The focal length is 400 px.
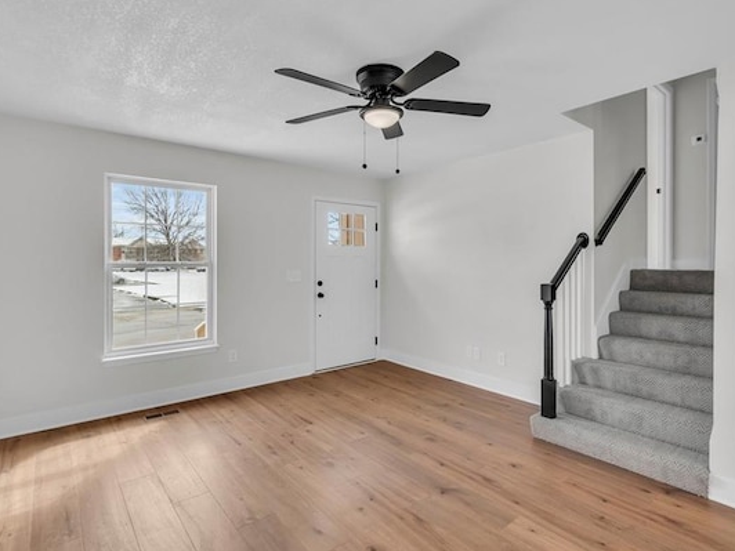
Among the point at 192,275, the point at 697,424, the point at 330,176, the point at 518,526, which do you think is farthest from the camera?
the point at 330,176

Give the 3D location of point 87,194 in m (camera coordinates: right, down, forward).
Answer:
(-2.36, -0.69, 3.56)

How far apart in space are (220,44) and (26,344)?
2.86m

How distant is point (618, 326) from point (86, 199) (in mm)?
4691

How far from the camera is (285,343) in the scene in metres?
4.73

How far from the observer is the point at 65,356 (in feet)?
11.5

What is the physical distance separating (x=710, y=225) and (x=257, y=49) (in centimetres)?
412

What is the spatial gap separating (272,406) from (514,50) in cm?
342

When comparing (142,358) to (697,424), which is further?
(142,358)

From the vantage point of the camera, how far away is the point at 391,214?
544 cm

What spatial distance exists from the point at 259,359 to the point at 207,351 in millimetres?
567

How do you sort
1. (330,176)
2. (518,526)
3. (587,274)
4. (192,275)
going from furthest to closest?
(330,176)
(192,275)
(587,274)
(518,526)

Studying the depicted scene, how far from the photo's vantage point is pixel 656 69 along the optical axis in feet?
7.50

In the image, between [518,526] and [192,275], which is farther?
[192,275]

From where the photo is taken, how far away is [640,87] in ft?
8.25

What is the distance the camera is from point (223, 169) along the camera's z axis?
13.9ft

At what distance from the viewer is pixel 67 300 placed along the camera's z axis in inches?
137

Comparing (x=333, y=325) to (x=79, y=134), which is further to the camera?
(x=333, y=325)

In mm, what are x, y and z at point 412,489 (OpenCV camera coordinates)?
(272, 1272, 2393)

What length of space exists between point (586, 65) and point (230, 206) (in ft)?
11.2

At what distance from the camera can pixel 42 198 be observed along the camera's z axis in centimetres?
338

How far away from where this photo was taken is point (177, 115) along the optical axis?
3.16 m

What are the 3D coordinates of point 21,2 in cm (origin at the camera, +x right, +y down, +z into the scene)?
(-149, -118, 182)
